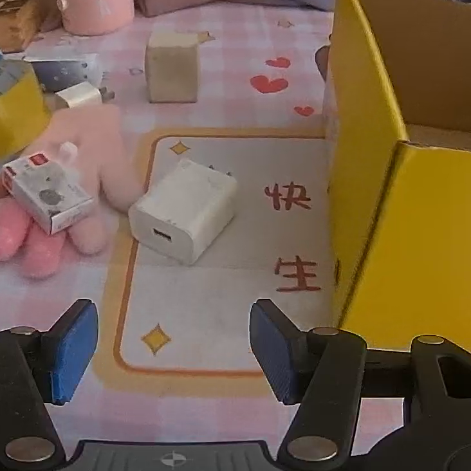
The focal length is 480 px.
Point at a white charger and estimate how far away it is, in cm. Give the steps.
Pixel: (182, 210)
Edge pixels: (151, 250), (218, 171)
Size in the image = √((218 - 151)² + (250 - 171)²) = 104 px
Actual size ≈ 5.9 cm
Distance = focal length · actual size / size in the image = 480 · 5.9 / 104 = 27.2 cm
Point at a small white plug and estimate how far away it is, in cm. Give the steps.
Pixel: (80, 98)
Edge pixels: (56, 97), (100, 92)
Size in the image = √((100 - 56)² + (97 - 92)²) = 44 px
Actual size ≈ 3.4 cm
Distance = focal length · actual size / size in the image = 480 · 3.4 / 44 = 37.1 cm
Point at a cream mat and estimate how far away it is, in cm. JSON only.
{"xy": [251, 229], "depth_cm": 27.6}
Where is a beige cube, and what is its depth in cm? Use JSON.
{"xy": [172, 67], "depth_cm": 36.9}
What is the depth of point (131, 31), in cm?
51.7
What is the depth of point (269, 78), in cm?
41.6
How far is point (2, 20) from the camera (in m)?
0.48
